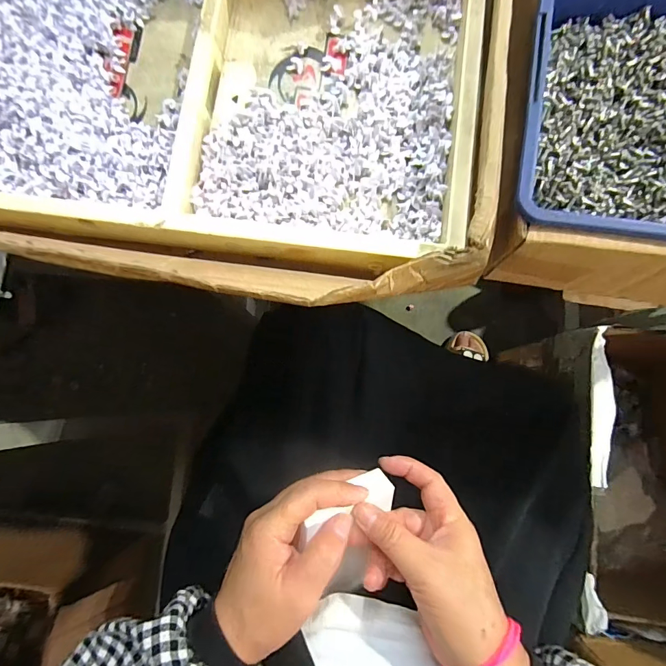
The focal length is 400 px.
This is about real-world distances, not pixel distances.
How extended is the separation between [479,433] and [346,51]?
0.406 m

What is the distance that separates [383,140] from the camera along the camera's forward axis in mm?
240

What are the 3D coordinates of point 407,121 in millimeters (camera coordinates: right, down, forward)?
(44, -125, 240)

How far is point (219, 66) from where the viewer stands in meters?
0.252

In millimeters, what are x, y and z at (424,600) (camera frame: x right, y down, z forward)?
(55, 163, 247)

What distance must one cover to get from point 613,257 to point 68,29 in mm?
335

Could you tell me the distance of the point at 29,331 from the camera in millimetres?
927

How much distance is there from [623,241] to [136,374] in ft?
3.490

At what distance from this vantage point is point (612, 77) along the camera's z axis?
0.691 feet

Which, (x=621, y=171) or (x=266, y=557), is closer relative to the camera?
(x=621, y=171)

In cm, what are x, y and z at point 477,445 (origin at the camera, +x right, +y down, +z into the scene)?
(16.7, 13.1, 47.1)

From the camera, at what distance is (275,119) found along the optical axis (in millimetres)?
243

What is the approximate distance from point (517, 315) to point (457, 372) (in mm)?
513

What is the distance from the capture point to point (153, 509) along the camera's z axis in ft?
3.047

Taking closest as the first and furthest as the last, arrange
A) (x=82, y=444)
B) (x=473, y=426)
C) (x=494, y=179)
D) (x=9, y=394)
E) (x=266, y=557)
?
(x=494, y=179)
(x=266, y=557)
(x=473, y=426)
(x=9, y=394)
(x=82, y=444)

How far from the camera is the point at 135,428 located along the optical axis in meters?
1.005

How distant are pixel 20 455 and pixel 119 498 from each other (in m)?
0.247

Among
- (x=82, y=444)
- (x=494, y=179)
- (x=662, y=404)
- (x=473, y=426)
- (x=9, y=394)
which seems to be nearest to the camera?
(x=494, y=179)

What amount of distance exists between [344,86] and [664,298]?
0.733 ft

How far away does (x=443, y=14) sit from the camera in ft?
0.831

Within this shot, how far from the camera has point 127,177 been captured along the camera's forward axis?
0.234 m

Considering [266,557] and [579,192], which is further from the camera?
[266,557]

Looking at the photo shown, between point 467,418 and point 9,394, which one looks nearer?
point 467,418
